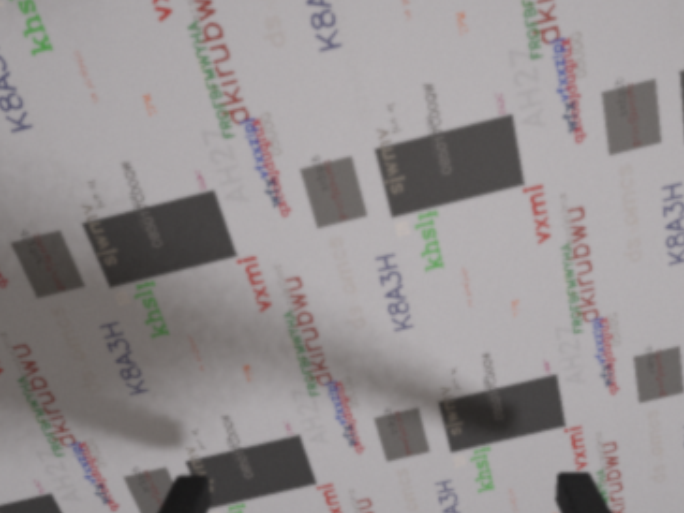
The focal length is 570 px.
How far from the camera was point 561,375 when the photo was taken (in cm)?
12.8

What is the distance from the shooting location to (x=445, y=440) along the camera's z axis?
13.5cm

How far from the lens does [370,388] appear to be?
0.426 ft

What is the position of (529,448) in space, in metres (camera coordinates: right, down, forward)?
(0.044, 0.045, 0.136)

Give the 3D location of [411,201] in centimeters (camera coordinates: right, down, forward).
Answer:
(1.4, -1.1, 11.4)

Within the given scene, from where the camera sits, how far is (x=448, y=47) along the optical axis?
102 mm

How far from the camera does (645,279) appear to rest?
0.119 m

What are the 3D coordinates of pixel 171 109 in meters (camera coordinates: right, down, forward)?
(-0.032, -0.028, 0.107)

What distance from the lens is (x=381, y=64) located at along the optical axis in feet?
0.340

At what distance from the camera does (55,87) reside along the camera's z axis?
10.6cm

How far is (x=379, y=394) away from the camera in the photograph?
5.13 inches

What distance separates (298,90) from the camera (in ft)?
0.347
